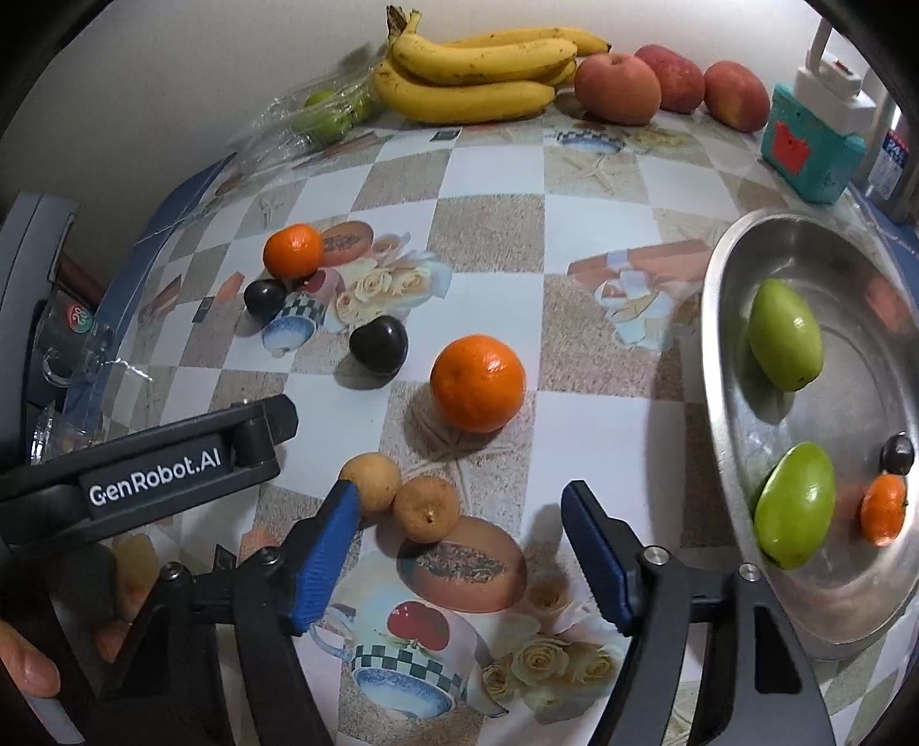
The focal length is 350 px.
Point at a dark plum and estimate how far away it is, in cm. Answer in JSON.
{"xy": [379, 345], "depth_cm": 15.0}
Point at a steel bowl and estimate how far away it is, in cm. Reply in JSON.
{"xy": [718, 322], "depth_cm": 10.7}
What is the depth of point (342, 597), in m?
0.13
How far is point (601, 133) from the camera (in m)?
0.20
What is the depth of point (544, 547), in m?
0.12
